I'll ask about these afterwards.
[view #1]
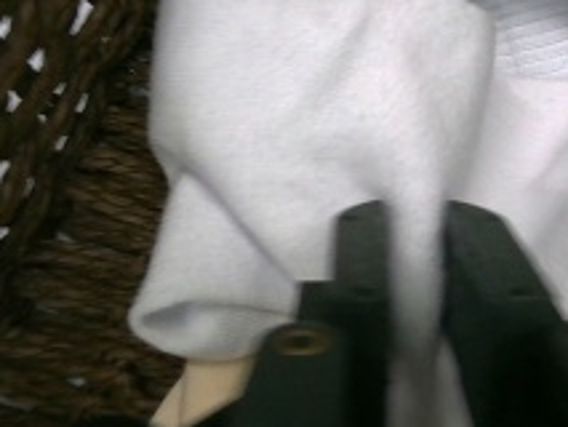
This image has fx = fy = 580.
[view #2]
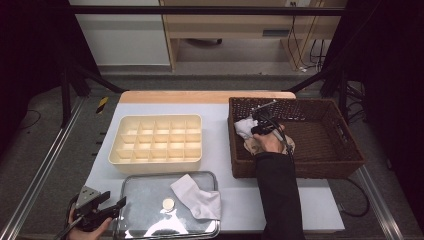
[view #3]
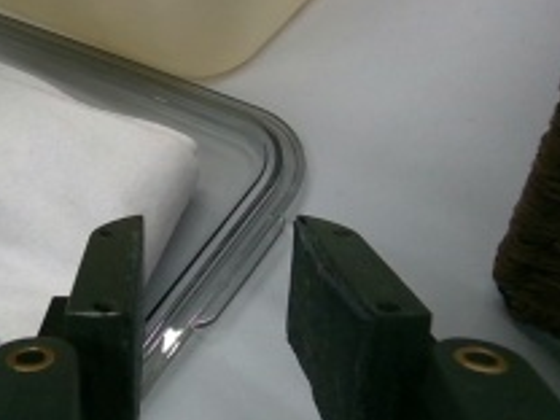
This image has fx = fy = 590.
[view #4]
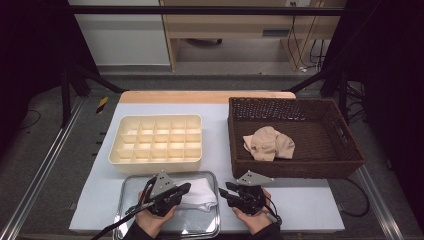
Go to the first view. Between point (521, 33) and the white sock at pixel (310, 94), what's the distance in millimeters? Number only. 59
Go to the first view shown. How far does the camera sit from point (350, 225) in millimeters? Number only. 94
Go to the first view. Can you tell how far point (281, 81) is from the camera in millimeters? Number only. 110
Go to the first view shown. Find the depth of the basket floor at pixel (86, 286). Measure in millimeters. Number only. 145
